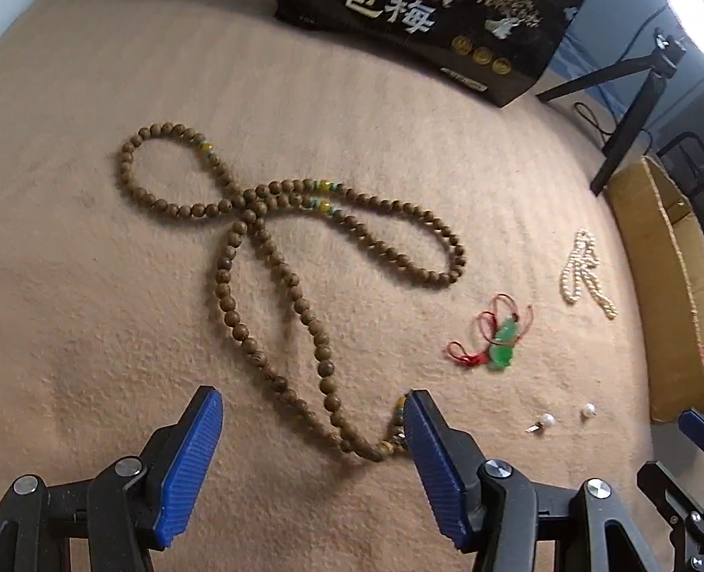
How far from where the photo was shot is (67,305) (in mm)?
125

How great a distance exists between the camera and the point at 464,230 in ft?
0.707

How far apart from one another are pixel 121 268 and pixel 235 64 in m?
0.160

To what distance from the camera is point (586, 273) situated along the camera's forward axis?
250 millimetres

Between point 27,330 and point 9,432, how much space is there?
0.153 ft

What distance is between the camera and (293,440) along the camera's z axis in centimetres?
14.0

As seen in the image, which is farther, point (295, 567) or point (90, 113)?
point (90, 113)

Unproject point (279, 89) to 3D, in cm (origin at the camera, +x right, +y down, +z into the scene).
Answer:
(-4.3, -12.7, 21.1)

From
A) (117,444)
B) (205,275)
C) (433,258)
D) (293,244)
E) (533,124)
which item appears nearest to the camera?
(117,444)

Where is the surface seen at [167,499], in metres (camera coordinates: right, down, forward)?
(-0.039, 0.046, 0.062)

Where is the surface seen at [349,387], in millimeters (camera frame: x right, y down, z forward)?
(0, 44, 156)

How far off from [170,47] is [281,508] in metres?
0.288

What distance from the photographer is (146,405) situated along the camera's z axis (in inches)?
4.90

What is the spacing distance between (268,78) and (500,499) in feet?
0.818

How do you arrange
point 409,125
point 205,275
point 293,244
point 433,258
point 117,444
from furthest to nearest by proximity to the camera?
point 409,125
point 433,258
point 293,244
point 205,275
point 117,444

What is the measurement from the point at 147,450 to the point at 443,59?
326 mm

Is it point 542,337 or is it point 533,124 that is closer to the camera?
point 542,337

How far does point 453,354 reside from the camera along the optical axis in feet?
0.591

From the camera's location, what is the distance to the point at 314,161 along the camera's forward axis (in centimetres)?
19.6

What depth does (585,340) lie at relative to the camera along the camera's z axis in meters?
0.224

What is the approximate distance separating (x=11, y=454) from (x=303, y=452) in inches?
5.17

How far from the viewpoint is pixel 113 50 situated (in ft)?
0.597

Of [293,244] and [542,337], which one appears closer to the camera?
[293,244]
